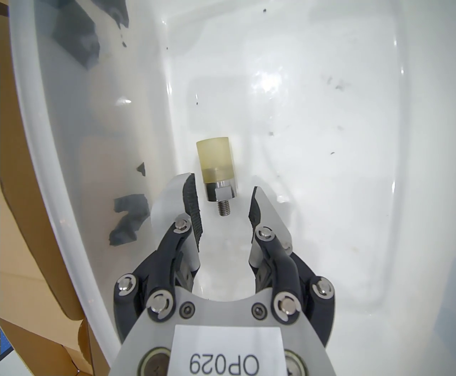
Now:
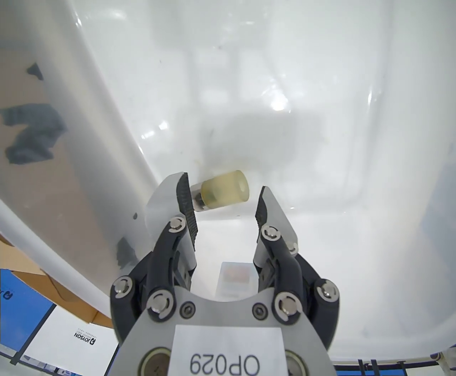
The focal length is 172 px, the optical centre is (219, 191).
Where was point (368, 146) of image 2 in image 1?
[388, 259]
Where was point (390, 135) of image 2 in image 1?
[405, 251]
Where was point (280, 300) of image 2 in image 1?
on the gripper
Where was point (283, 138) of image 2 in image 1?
[317, 243]
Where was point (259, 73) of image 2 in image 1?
[304, 195]
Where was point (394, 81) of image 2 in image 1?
[406, 212]
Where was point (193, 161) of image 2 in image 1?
[234, 249]
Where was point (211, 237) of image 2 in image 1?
hidden
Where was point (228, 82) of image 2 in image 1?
[278, 196]
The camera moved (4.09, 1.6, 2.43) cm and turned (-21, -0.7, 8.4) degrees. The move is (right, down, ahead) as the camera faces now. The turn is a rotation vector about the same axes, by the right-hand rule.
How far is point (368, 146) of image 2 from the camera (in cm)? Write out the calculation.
In image 1: (388, 259)
Lens distortion: too large to triangulate
Depth by eye ≈ 11.3 cm
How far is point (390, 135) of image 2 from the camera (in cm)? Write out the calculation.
In image 1: (405, 251)
Lens distortion: too large to triangulate
Depth by eye ≈ 10.6 cm
